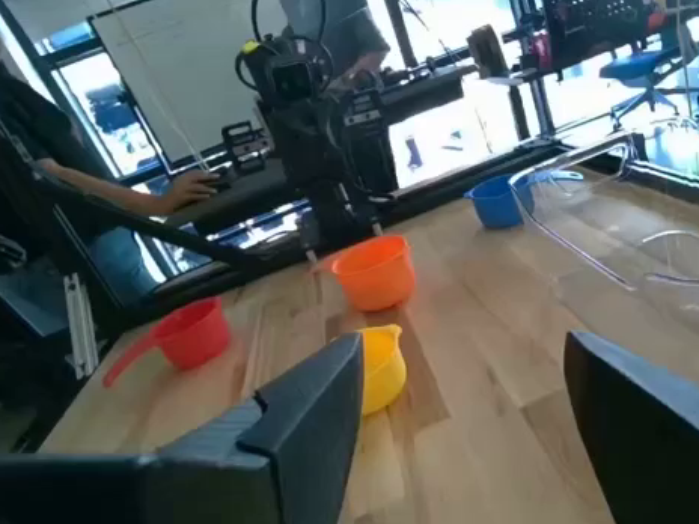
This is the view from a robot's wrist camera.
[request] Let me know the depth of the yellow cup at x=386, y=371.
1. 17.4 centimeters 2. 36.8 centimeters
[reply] 2
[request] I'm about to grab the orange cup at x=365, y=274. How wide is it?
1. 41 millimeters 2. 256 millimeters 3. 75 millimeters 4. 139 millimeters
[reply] 3
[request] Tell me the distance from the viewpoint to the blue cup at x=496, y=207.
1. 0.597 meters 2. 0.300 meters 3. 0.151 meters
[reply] 1
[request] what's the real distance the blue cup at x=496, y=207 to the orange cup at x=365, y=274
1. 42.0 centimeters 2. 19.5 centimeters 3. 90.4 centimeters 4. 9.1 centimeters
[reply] 2
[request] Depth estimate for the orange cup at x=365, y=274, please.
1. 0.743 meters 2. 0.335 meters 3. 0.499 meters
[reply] 3
